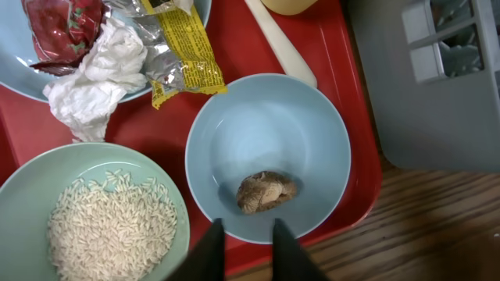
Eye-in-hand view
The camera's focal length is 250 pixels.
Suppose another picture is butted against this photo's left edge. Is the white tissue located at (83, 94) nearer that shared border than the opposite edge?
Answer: yes
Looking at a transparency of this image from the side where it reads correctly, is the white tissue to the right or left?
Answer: left
